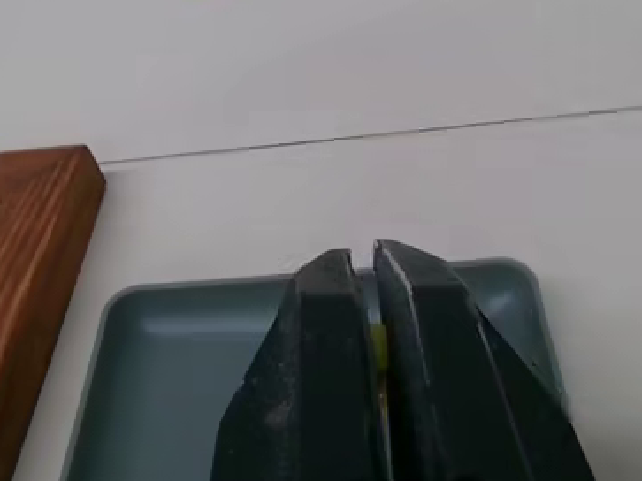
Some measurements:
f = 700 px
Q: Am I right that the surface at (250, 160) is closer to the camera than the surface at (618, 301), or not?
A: no
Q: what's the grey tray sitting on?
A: a white surface
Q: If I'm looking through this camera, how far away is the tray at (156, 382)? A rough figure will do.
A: 15 cm
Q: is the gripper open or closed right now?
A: nearly closed, with a narrow gap
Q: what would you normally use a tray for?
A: it's used for holding or carrying things.
